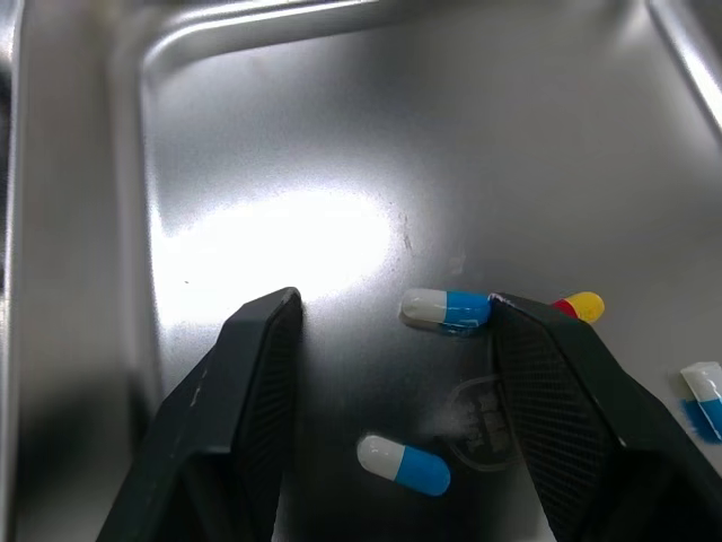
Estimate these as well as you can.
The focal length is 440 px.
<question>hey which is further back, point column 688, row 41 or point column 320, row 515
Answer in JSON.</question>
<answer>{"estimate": "point column 688, row 41"}</answer>
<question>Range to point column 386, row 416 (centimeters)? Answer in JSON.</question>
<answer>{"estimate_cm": 9.7}</answer>
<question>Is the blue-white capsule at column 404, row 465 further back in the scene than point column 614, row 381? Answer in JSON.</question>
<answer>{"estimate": true}</answer>
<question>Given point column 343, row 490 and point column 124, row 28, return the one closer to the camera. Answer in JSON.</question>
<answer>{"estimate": "point column 343, row 490"}</answer>
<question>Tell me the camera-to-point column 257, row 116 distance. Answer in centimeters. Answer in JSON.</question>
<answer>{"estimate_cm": 11.8}</answer>
